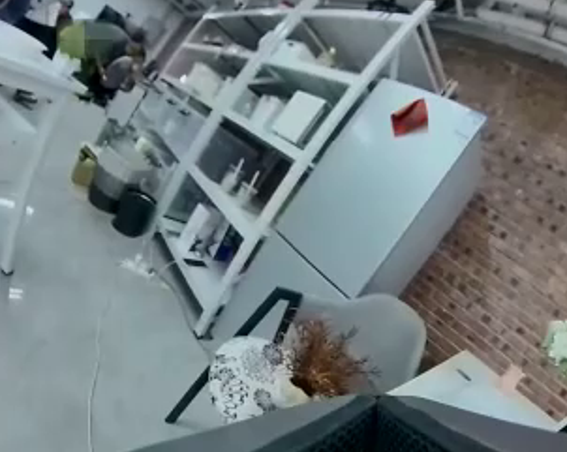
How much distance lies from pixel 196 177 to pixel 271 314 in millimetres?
1148

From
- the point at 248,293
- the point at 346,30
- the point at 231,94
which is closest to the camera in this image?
the point at 248,293

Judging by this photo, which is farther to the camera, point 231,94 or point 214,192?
point 231,94

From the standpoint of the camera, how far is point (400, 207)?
957 millimetres

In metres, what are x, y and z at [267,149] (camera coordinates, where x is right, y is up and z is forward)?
(-0.145, 0.640, 2.413)

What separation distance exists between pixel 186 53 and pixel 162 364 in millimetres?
3138

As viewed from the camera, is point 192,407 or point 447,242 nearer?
point 192,407

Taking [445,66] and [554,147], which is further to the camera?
[445,66]

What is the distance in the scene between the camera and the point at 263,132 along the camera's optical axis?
152.0cm

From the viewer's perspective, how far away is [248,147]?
2.02 meters

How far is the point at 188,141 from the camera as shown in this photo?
2031 mm

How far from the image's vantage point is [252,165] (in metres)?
1.69

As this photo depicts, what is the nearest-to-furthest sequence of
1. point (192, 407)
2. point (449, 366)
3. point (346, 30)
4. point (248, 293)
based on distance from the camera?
point (449, 366)
point (192, 407)
point (248, 293)
point (346, 30)

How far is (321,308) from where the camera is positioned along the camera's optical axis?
96.5cm

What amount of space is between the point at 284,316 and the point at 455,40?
7.268 ft

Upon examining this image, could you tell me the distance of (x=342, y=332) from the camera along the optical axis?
3.086 ft

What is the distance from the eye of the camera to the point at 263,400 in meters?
0.63

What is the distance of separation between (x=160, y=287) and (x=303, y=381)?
4.182 ft

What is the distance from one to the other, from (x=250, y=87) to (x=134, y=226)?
3.965ft

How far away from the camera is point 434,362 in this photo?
1213 mm

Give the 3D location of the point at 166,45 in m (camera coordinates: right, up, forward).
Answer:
(-2.471, 3.515, 5.336)

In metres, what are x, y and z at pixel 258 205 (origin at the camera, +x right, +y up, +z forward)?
(-0.153, 0.124, 1.758)

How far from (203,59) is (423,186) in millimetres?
2709
